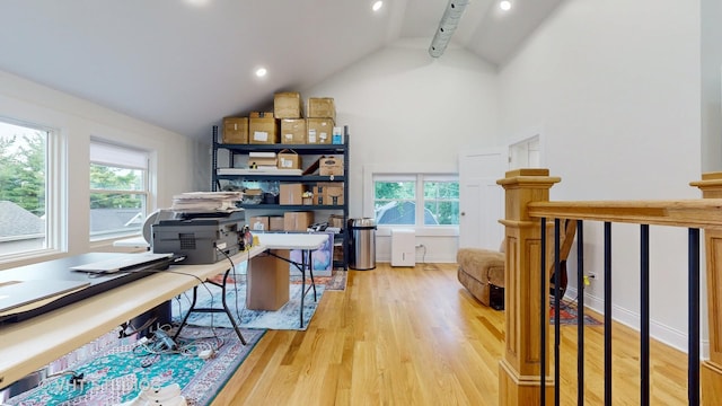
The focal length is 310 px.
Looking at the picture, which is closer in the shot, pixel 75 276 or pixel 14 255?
pixel 75 276

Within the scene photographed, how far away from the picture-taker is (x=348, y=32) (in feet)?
13.4

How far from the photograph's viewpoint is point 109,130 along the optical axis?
3227 mm

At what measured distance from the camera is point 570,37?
126 inches

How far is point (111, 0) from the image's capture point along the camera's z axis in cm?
221

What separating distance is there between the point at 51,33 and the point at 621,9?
447 cm

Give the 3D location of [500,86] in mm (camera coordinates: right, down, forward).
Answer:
(2228, -1868, 4883)

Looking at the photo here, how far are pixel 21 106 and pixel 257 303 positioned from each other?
8.05 ft

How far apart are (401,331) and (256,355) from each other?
109cm

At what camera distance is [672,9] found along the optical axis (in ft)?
6.96

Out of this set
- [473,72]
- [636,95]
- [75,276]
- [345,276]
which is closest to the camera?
[75,276]

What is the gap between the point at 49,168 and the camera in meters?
2.73

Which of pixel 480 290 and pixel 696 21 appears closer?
pixel 696 21

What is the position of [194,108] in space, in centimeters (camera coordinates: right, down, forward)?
(-216, -122, 396)

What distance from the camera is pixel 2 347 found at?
713 mm

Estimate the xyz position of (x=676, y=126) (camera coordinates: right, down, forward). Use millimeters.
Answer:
(2185, -528, 2115)

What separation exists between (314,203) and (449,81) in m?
2.99

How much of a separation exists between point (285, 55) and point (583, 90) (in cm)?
337

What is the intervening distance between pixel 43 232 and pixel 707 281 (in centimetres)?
422

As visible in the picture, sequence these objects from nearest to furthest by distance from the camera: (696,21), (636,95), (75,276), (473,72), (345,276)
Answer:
(75,276)
(696,21)
(636,95)
(345,276)
(473,72)

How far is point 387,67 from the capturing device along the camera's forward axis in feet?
16.7

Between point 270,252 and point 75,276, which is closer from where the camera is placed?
point 75,276

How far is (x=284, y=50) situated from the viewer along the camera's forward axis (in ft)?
12.5
